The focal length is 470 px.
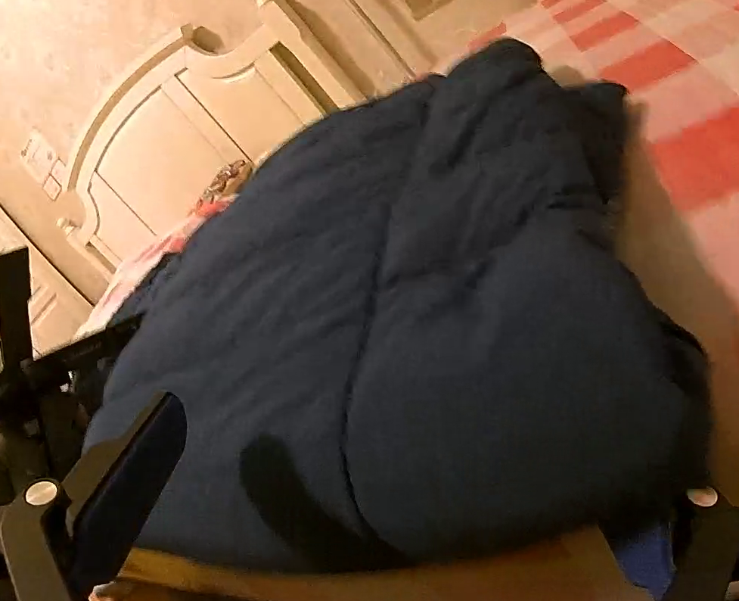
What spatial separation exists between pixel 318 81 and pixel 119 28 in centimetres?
77.1

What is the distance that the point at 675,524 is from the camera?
65 mm

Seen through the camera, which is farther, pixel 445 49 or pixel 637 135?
pixel 445 49

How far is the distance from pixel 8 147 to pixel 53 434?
2.217 metres

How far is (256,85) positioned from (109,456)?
142.4cm

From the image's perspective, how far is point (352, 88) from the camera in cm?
127.7

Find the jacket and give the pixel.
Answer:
(406, 284)

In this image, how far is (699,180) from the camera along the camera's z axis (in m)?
0.145

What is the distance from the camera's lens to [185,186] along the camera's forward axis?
160.8 cm

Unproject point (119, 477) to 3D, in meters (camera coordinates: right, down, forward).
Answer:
(-0.048, 0.035, 0.078)

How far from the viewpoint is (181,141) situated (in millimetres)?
1474

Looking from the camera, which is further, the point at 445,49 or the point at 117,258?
the point at 117,258

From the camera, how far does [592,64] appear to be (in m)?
0.271

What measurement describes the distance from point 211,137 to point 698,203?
1547 millimetres

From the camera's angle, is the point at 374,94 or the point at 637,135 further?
the point at 374,94

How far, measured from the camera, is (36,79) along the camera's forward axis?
1.411m

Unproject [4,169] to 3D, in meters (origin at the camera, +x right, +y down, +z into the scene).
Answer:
(-1.828, -0.621, 1.760)

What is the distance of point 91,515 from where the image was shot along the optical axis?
0.066 m
